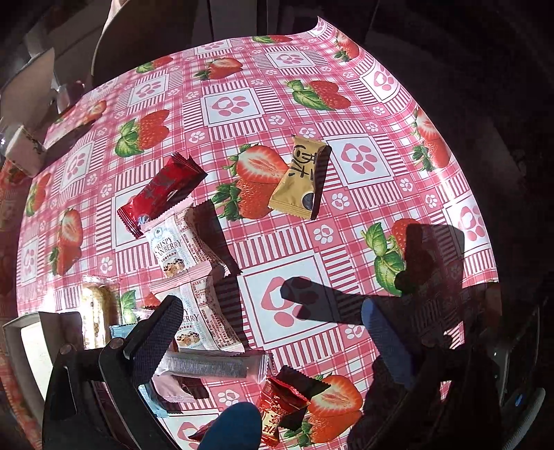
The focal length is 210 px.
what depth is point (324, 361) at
6.5 in

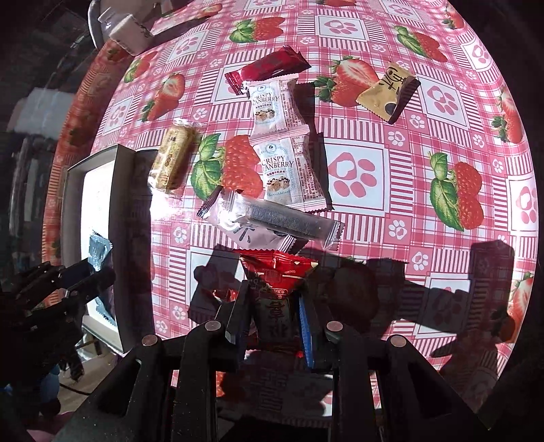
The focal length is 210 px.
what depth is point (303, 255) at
7.8 in

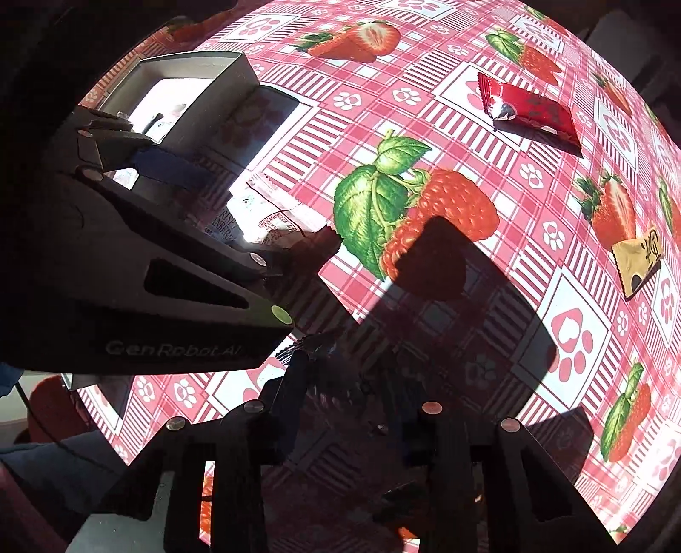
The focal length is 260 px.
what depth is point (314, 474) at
5.9 in

